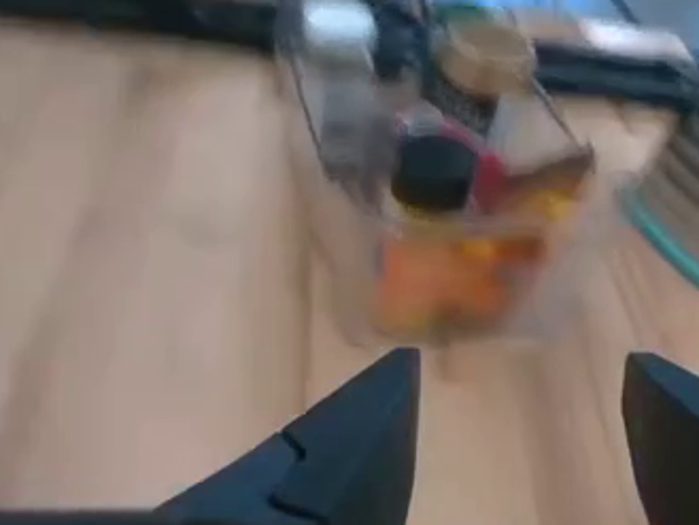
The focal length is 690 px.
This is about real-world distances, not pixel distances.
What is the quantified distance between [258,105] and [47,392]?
277mm

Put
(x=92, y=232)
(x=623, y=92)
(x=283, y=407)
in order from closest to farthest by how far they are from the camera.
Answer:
(x=283, y=407) → (x=92, y=232) → (x=623, y=92)

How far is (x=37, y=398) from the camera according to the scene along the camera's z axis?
1.166ft

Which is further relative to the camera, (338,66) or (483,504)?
(338,66)

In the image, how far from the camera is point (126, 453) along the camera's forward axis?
0.34 meters

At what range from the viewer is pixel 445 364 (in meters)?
0.39

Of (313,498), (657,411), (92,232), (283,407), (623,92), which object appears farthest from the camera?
(623,92)

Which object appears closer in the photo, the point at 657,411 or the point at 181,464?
the point at 657,411

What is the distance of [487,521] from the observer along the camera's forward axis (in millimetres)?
328

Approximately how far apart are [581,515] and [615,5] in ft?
10.47

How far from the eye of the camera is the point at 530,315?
410 millimetres

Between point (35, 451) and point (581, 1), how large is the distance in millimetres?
3172

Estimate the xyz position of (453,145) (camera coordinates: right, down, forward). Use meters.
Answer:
(0.054, -0.059, 0.346)

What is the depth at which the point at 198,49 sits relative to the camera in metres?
0.60

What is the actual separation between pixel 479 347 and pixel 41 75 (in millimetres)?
378

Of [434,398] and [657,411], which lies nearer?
[657,411]

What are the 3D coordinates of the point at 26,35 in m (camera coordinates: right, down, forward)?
(-0.245, -0.176, 0.580)

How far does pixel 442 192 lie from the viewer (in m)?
0.33

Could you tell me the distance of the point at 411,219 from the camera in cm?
34.2

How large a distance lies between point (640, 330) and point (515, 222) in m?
0.15

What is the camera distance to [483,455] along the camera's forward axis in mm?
353

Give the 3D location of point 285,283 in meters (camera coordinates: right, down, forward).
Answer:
(-0.036, 0.013, 0.425)

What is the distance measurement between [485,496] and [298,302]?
0.15m
